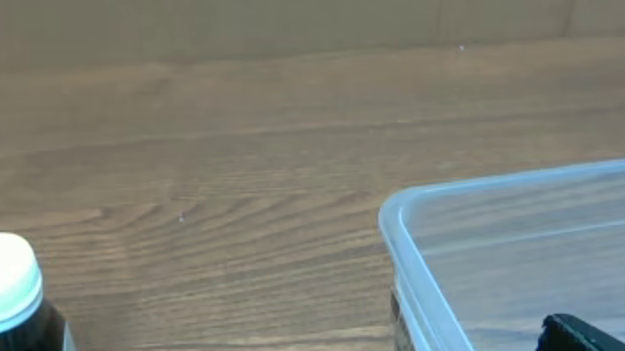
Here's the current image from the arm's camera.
Tell me the distance between the spot at [201, 305] and the spot at [544, 254]. (Unit: centimeters) -> That's roughly 17.8 centimeters.
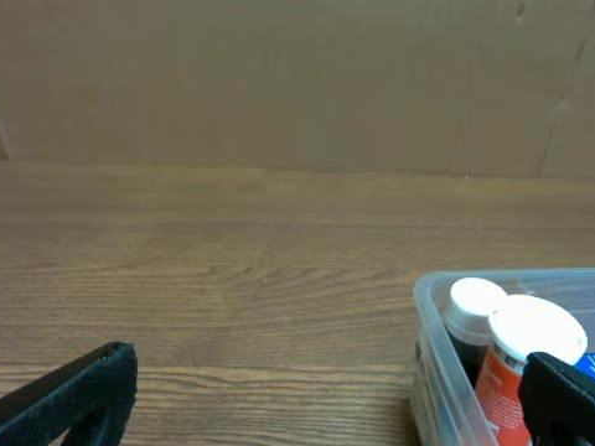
Tell me the distance between the bottles at [534, 341] and the brown cardboard wall at [300, 74]. (Unit: centimeters) -> That's roughly 49.0 centimeters.
